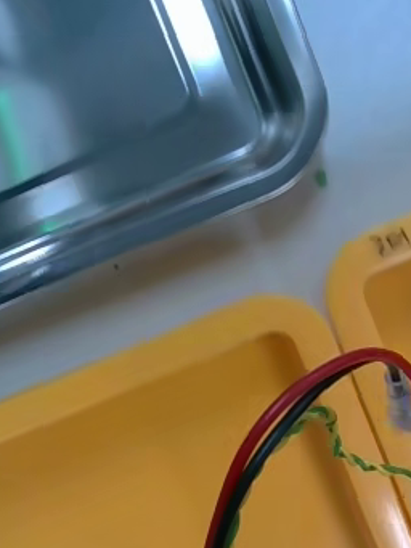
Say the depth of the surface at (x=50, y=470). Close to 332 mm.
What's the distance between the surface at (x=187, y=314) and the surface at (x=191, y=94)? About 109 mm.
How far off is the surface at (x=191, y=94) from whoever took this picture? I'd estimate 325 mm.
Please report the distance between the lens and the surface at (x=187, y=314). 327 mm.
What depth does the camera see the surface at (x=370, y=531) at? Somewhere near 254 mm.
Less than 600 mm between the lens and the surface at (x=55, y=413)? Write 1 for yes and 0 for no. 1
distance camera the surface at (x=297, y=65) I'd estimate 292 mm.
